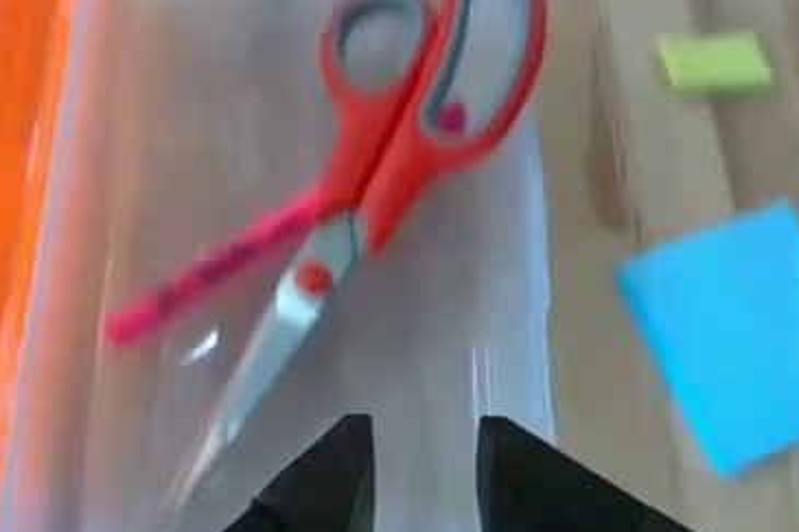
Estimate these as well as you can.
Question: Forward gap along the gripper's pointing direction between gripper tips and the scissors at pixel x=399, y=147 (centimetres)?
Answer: 12 centimetres

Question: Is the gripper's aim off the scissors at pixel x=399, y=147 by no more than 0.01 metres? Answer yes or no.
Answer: no

